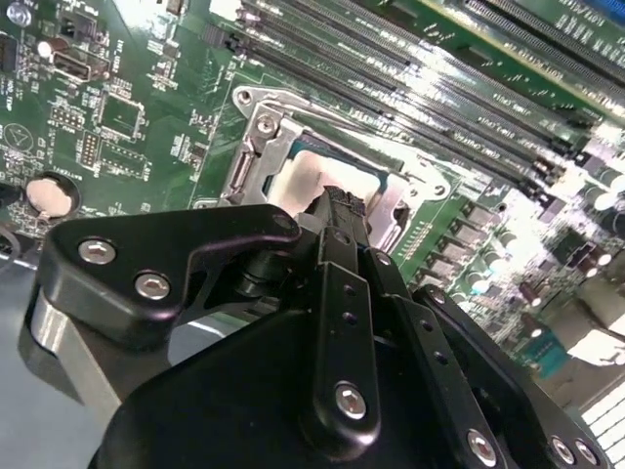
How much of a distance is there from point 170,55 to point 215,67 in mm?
18

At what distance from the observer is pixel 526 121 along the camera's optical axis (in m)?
0.157

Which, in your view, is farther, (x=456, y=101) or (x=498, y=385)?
(x=456, y=101)

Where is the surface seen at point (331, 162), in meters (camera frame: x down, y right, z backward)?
(-0.029, 0.009, -0.162)

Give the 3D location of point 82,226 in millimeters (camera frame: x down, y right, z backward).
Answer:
(-1, -43, -72)

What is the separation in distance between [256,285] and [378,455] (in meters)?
0.055

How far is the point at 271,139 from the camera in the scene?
161mm

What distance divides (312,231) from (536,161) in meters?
0.107

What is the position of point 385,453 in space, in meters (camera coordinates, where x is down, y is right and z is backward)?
(0.037, 0.012, -0.064)

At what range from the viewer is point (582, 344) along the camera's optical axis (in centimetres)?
18.0

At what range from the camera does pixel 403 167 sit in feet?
0.552

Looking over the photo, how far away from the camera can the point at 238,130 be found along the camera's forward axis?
0.164 m

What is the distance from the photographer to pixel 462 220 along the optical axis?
182 millimetres

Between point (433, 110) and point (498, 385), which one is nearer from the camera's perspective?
point (498, 385)

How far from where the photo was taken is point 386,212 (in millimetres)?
168

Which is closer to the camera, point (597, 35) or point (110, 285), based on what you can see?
point (110, 285)

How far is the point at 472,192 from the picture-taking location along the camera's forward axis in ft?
0.576

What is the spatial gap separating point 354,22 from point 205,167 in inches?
3.36

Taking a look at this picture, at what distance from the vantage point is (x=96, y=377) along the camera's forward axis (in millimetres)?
63

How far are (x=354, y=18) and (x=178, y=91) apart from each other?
2.95 inches

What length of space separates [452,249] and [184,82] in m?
0.139

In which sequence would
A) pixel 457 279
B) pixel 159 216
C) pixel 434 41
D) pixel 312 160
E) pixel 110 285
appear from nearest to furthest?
pixel 110 285, pixel 159 216, pixel 434 41, pixel 312 160, pixel 457 279

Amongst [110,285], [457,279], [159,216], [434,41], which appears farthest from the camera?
[457,279]
